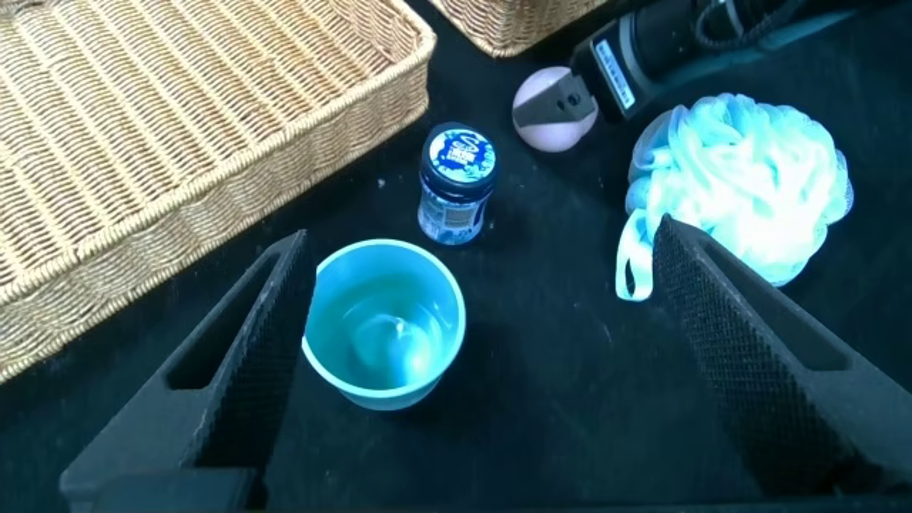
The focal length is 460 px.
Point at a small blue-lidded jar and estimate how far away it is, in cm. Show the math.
Position in the image: (458, 156)
Endpoints: (421, 181), (494, 186)
Apparent size = √((494 - 421)² + (186 - 181)²) = 73 px
Actual size ≈ 4.5 cm
Distance = focal length · actual size / apparent size = 460 · 4.5 / 73 = 28.4 cm
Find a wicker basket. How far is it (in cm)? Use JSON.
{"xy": [188, 106], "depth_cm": 36.5}
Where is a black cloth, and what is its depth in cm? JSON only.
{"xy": [565, 419], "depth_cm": 29.4}
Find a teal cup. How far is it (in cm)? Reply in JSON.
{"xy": [385, 332], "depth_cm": 30.4}
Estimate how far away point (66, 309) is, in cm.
27.0
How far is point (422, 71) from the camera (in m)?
0.345
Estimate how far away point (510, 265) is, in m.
0.338
